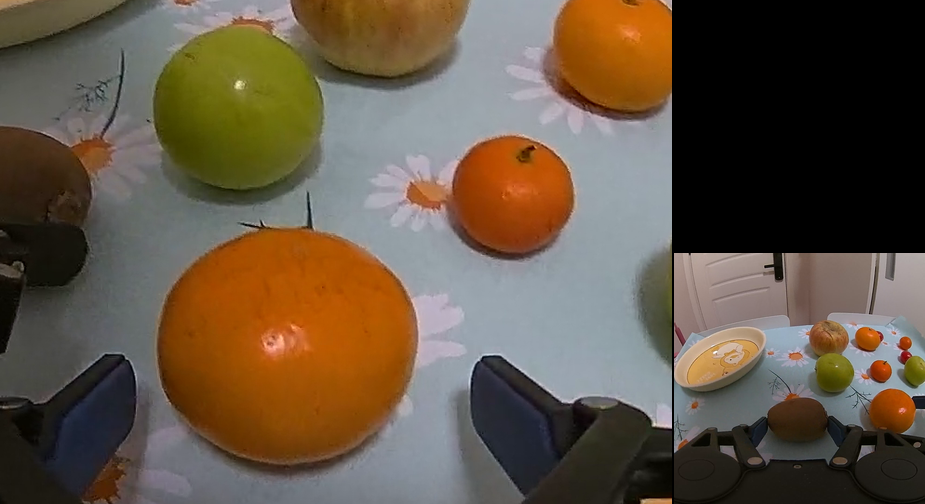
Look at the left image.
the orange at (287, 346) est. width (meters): 0.06
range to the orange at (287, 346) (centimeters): 14
